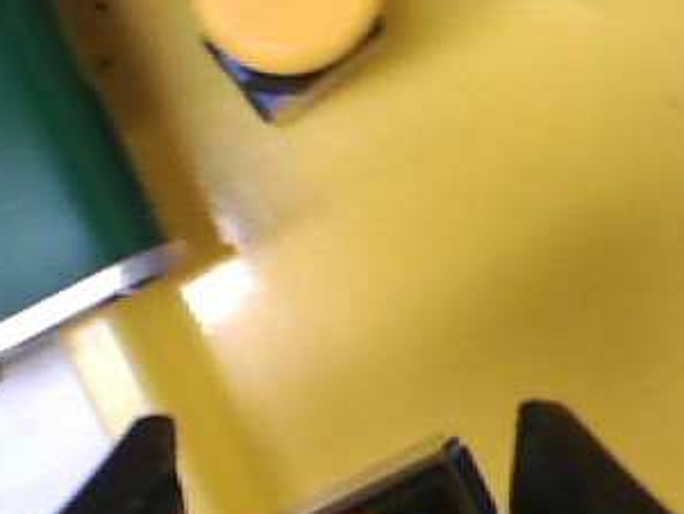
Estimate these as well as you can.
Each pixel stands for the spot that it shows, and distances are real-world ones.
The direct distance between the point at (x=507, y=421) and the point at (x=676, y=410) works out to 0.043 m.
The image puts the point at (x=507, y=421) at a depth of 0.288 m.
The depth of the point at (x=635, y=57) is 0.292 m.
